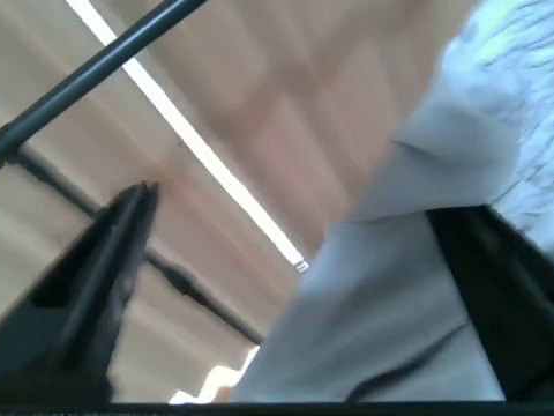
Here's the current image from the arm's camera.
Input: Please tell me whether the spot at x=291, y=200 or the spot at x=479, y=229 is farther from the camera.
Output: The spot at x=291, y=200.
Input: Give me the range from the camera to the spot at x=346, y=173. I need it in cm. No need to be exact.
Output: Around 87 cm.
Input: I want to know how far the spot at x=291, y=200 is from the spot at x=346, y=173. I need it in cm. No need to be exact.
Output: Best guess: 14 cm.
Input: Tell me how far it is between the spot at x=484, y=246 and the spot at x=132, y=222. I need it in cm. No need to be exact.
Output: Best guess: 12 cm.
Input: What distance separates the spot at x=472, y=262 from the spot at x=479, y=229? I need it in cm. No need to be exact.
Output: 1 cm or so.
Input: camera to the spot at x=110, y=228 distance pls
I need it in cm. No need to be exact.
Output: 12 cm from the camera.
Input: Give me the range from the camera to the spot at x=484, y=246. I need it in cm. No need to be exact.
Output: Roughly 12 cm from the viewpoint.
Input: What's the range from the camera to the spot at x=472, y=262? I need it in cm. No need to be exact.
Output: Roughly 13 cm.
